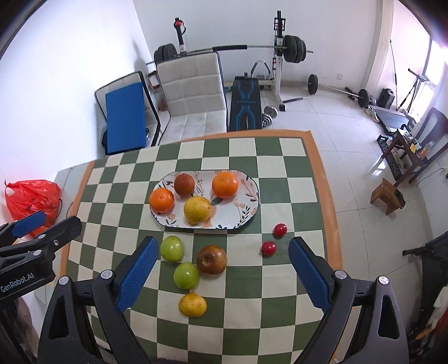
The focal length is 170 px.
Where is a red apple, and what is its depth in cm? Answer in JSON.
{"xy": [212, 258], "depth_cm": 32.2}
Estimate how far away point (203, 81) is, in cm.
91.8
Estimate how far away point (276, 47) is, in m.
1.229
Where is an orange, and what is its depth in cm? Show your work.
Position in the image: (224, 183)
Endpoints: (211, 185), (238, 185)
Span in the image = 238 − 211 = 27 px
Actual span ≈ 6.2 cm
Depth = focal length × actual span / span in the image = 170 × 6.2 / 27 = 39.0 cm
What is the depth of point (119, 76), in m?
1.092
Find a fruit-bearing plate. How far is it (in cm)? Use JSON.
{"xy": [232, 212], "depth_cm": 41.1}
